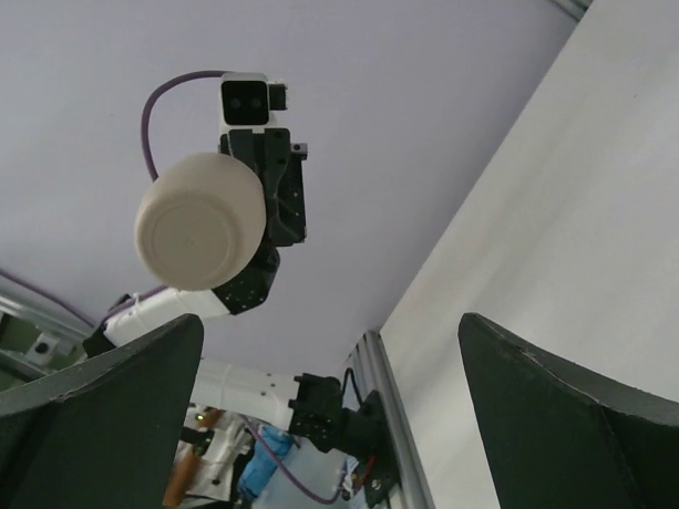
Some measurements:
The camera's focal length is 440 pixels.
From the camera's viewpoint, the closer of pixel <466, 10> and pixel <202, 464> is pixel <466, 10>.
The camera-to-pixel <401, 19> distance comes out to 77.1 centimetres.
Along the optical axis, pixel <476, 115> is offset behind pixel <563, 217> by 30.6 centimetres.
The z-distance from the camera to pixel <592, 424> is 7.2 centimetres.
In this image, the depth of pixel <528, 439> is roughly 9.6 centimetres.
